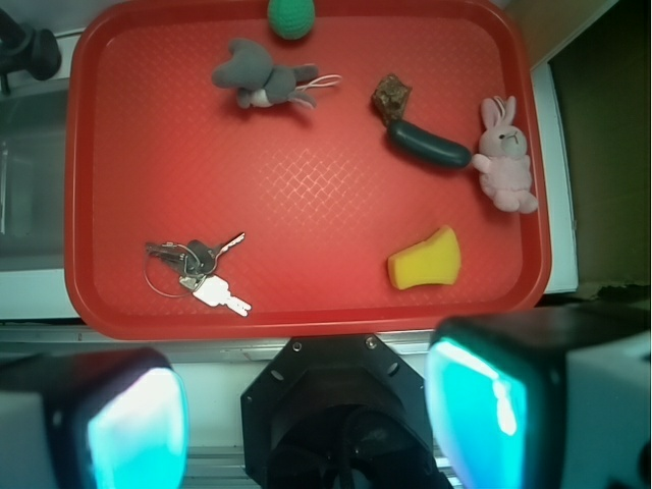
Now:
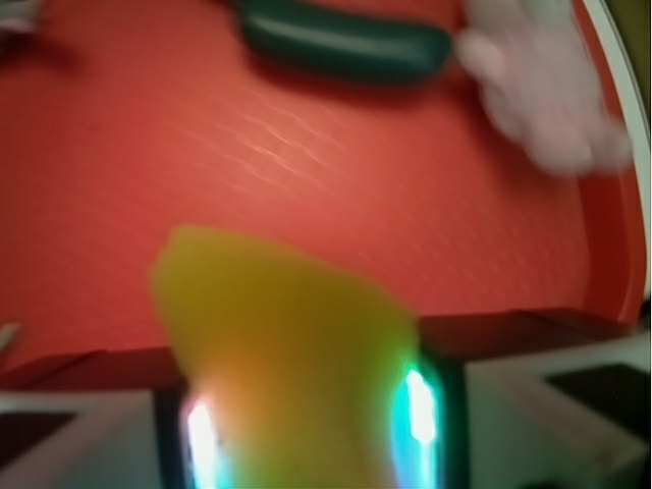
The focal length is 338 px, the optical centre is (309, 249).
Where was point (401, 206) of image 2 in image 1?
[438, 219]
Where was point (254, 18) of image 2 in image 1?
[396, 130]
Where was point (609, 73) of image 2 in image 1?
[541, 178]
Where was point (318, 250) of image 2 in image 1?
[398, 230]
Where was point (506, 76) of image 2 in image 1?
[490, 173]
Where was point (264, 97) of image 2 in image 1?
[388, 160]
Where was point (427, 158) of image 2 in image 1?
[453, 200]
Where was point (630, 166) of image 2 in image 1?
[544, 220]
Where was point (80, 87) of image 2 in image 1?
[310, 136]
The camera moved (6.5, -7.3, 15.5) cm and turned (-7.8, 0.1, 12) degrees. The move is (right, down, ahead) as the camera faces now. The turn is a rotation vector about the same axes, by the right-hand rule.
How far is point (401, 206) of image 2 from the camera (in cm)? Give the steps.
Same point in image 1: (438, 219)
Lens distortion: small
Corrected for the turn = (438, 219) rotated by (7.8, -0.1, -12) degrees = (427, 145)
Disparity in y = 145 - 206 = -61 px
Pixels from centre = 145 - 249 = -104 px
Depth = (focal length * move down - pixels from centre * move ahead) / disparity = (338 * (-7.3) - (-104) * 15.5) / (-61) = (-2467.4 - (-1612)) / (-61) = -855.4 / (-61) = 14.0 cm
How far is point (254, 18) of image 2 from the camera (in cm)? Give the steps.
Same point in image 1: (396, 130)
Lens distortion: too large to triangulate
Depth ≈ 10.9 cm
